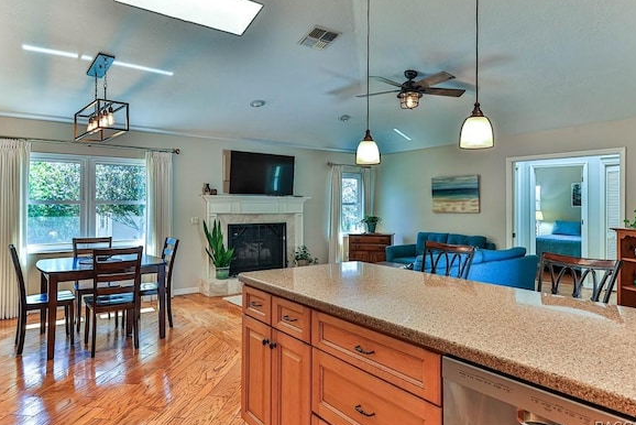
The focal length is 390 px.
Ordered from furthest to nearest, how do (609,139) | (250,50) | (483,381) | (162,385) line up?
(609,139), (250,50), (162,385), (483,381)

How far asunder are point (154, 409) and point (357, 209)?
588 cm

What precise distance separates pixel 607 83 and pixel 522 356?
4.48 m

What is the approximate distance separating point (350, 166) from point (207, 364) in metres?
5.17

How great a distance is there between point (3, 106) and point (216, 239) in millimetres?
3025

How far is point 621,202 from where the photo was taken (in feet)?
16.3

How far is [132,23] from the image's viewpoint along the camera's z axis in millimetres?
3266

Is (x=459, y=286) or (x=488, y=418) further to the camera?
(x=459, y=286)

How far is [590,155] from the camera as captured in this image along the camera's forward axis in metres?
5.16

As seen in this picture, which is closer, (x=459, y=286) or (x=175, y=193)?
(x=459, y=286)

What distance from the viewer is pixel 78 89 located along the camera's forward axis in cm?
441

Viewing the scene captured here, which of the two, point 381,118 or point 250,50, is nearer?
point 250,50

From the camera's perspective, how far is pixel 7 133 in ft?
15.7

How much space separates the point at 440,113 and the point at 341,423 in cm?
497

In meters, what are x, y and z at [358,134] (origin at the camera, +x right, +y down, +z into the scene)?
(0.72, -1.38, 6.97)

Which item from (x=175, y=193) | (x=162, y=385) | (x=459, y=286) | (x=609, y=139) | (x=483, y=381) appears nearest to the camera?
(x=483, y=381)

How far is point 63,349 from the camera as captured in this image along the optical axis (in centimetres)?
377

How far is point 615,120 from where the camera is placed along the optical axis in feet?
16.2

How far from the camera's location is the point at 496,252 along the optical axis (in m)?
4.32

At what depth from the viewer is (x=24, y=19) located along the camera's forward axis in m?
3.12

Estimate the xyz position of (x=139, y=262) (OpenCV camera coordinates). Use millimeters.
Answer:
(-1669, 465, 3722)

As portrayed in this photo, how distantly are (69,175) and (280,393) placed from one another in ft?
15.5

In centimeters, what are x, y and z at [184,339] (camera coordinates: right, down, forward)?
(-136, 129, 407)
